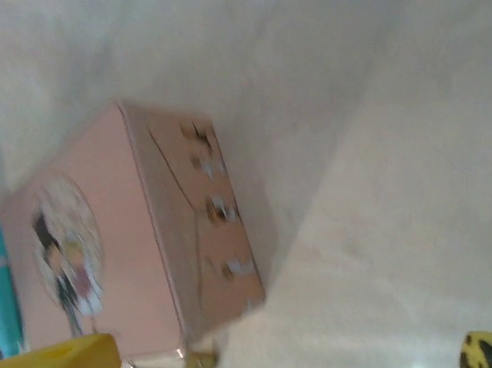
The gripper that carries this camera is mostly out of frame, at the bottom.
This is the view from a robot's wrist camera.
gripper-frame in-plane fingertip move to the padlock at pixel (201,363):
left: 7.6 cm, down: 18.9 cm
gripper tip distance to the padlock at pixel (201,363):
25.9 cm
